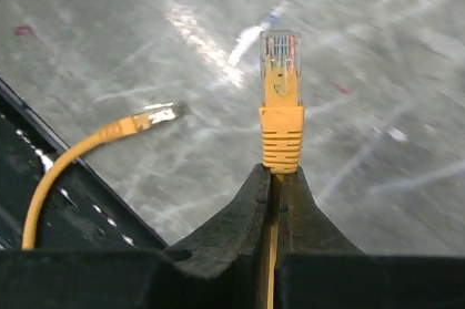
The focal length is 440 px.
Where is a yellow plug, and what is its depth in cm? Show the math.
Pixel: (281, 110)
Opposite edges: (261, 101), (301, 101)
Size in pixels = 301 - 261 = 40 px
Real size ≈ 1.2 cm
Distance from the camera = focal length * real size / size in pixels = 440 * 1.2 / 40 = 13.2 cm
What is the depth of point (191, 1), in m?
0.22
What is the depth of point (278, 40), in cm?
12.4
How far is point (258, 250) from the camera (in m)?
0.08
